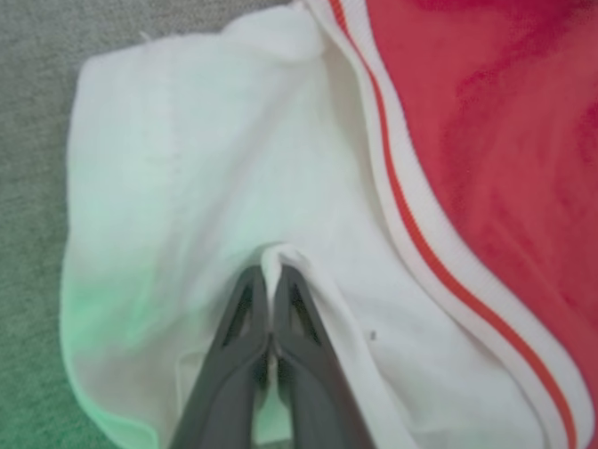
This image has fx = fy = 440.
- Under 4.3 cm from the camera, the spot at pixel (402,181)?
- no
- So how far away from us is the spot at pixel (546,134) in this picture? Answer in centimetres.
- about 11.6 cm
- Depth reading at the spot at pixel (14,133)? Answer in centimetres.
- about 8.2 cm
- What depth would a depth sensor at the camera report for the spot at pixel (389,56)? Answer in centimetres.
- about 9.9 cm
